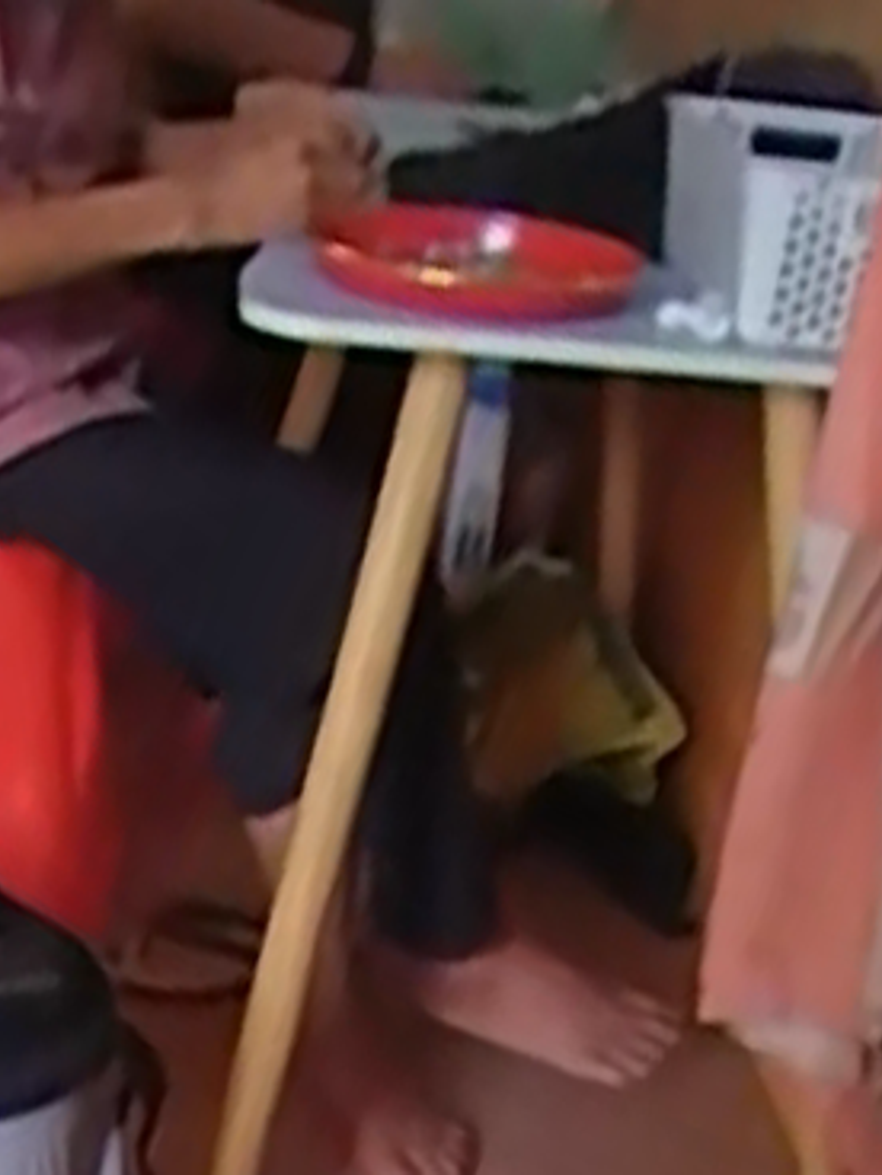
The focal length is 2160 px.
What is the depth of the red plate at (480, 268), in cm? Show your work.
Edge pixels: (315, 243), (641, 275)
Real span ≈ 20.5 cm
Span in pixels = sqrt((641 - 315)^2 + (275 - 243)^2) = 328 px
Distance = focal length * real span / span in pixels = 2160 * 20.5 / 328 = 135.0 cm
